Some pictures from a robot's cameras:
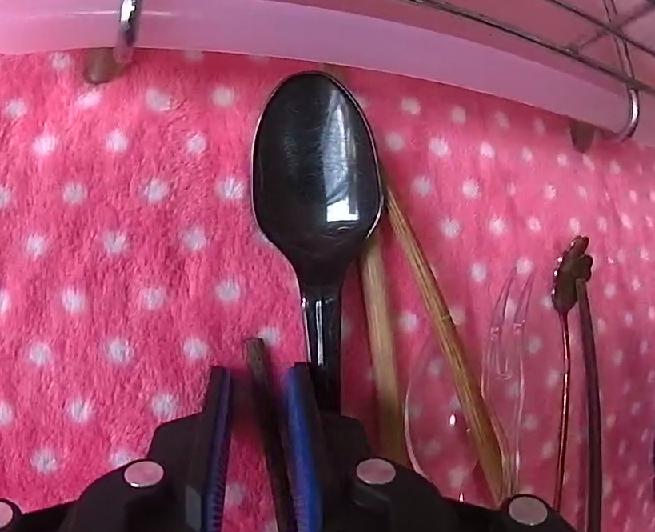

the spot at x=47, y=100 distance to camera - 0.115 m
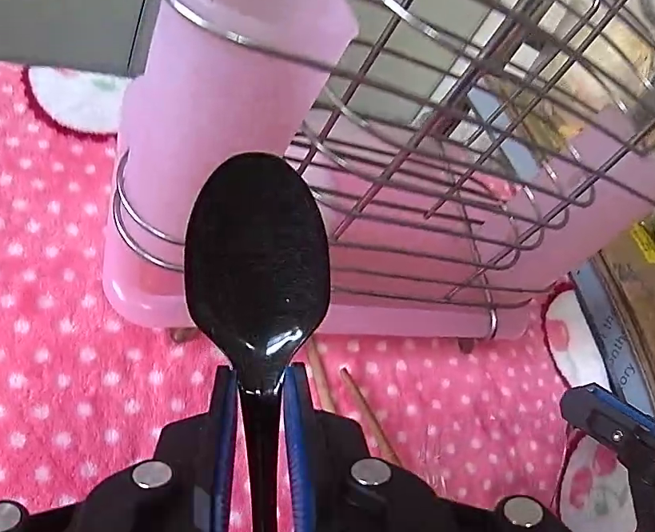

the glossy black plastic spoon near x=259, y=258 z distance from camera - 0.136 m
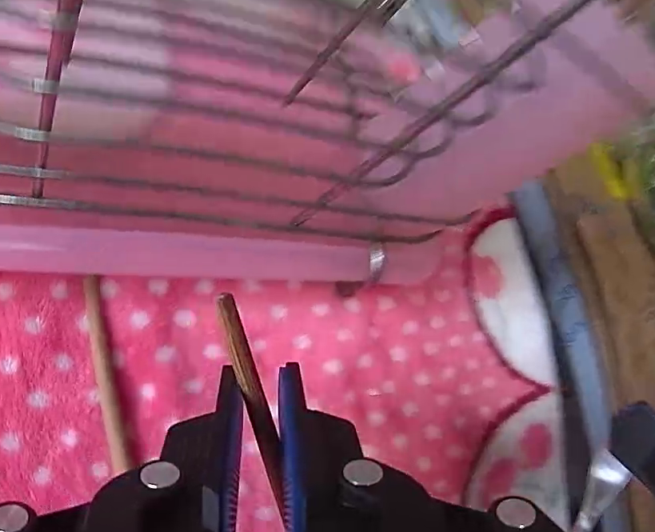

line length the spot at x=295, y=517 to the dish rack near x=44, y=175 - 0.120 m
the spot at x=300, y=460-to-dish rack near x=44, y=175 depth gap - 0.042 m
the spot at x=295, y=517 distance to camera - 0.075 m
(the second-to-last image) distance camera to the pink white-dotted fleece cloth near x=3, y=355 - 0.184 m
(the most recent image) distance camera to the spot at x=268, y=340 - 0.209 m
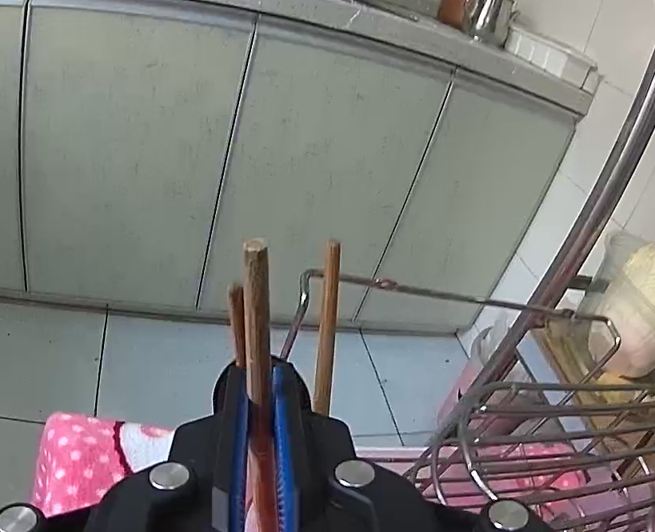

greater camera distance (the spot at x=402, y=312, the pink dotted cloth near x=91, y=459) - the spot at x=402, y=312
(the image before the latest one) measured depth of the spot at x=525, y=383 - 0.285 m
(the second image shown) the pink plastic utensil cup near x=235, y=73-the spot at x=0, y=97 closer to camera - the pink plastic utensil cup near x=235, y=73
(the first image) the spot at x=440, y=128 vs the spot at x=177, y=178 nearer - the spot at x=177, y=178
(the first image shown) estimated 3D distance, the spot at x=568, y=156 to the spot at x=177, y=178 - 0.157 m
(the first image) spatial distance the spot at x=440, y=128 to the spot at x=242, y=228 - 0.078 m
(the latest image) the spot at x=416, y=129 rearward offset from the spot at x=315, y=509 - 0.880 m
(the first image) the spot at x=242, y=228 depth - 0.131 m
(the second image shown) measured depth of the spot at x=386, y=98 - 1.256 m
